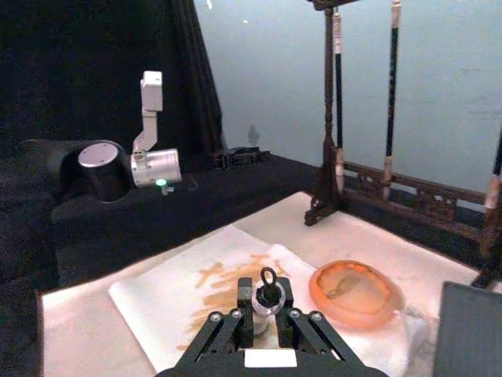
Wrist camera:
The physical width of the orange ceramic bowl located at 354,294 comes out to 10.2 centimetres.
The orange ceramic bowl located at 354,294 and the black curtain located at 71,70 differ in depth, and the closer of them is the orange ceramic bowl.
